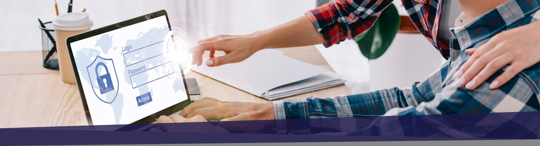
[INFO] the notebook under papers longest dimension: 36.2 centimeters
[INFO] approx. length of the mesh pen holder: 11.6 centimeters
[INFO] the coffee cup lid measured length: 8.5 centimeters
